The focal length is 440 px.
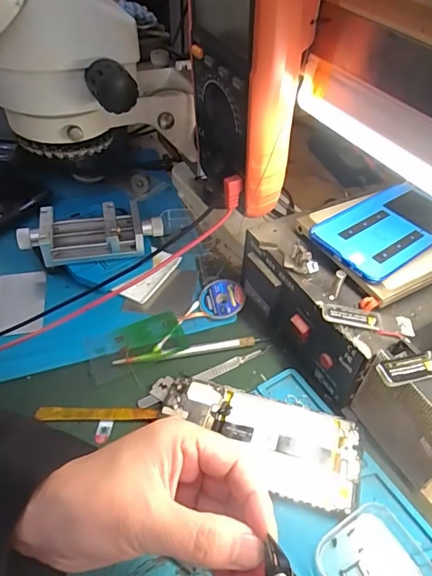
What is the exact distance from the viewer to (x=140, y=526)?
0.709ft

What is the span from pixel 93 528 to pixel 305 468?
0.171 metres

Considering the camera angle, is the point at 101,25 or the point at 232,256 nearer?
the point at 101,25

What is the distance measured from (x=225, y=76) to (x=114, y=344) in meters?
0.254

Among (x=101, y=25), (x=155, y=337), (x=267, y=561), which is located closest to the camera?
(x=267, y=561)

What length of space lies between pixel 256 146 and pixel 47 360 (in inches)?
10.47

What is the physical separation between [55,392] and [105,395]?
0.138ft

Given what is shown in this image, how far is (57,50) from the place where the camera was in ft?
1.043

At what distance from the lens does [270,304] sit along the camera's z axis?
40.6 cm

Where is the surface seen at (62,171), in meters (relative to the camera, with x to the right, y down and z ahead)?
(-0.201, -0.155, 0.600)

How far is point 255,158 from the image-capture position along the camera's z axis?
299 mm

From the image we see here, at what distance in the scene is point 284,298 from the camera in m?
0.385

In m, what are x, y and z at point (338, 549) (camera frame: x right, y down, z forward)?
(0.084, 0.177, 0.303)

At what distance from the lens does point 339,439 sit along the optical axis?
34.8 cm

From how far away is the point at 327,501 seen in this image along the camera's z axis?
31.8cm

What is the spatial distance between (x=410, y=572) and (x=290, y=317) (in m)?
0.198

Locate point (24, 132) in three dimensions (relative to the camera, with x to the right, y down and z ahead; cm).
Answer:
(-15.9, -13.0, 38.0)

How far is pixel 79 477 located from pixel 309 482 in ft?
0.562

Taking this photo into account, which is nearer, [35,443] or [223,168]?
[35,443]

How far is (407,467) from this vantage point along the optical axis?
32.6 cm

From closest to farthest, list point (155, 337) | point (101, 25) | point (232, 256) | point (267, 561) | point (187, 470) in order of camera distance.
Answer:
point (267, 561) → point (187, 470) → point (101, 25) → point (155, 337) → point (232, 256)

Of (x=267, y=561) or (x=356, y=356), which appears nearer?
(x=267, y=561)

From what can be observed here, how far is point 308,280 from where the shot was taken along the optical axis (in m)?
0.367
